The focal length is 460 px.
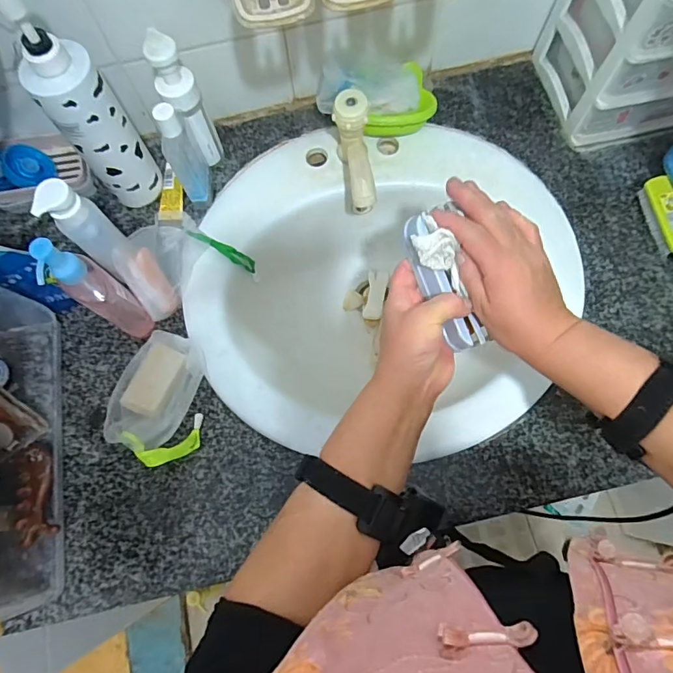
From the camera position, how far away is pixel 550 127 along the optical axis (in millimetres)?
648

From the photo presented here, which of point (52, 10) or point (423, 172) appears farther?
point (423, 172)

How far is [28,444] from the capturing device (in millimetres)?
523

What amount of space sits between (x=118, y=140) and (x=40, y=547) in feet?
1.501

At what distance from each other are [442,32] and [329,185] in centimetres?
30.1

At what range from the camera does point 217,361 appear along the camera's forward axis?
54.4 centimetres

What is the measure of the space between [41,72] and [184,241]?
0.700 feet

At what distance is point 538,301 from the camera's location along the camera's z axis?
360mm

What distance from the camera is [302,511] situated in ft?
1.093

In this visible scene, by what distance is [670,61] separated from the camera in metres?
0.526

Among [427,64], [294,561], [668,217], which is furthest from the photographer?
[427,64]

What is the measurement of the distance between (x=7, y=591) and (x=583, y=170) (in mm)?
856

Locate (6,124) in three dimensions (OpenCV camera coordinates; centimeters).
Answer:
(-41.5, -26.7, 58.3)

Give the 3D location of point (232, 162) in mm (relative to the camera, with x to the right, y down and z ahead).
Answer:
(-144, -242, 643)

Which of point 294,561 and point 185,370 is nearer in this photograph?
point 294,561

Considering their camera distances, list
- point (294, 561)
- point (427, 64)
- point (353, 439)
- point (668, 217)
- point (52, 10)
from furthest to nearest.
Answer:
point (427, 64) > point (668, 217) > point (52, 10) > point (353, 439) > point (294, 561)

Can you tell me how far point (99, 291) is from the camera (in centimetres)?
45.7

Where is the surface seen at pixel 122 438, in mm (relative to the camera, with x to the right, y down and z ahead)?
(-234, 112, 507)

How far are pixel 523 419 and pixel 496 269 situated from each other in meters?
0.242

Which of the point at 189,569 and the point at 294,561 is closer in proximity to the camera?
the point at 294,561

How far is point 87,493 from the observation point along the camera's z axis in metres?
0.524

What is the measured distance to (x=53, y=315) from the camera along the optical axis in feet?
1.800

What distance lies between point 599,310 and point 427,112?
34.0 centimetres
